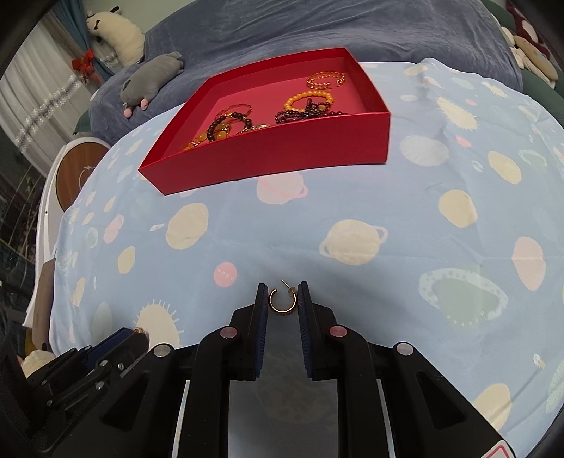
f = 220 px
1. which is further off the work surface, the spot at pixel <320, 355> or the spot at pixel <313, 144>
spot at pixel <320, 355>
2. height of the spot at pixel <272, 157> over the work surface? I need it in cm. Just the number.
2.0
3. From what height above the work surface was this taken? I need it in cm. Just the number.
13.1
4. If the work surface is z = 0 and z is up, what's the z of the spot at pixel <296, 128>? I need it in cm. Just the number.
4.4
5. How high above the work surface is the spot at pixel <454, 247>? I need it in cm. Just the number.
0.0
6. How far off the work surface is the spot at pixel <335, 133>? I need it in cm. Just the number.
3.6
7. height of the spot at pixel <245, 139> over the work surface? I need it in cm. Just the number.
4.3
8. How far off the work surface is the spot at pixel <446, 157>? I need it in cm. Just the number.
0.0
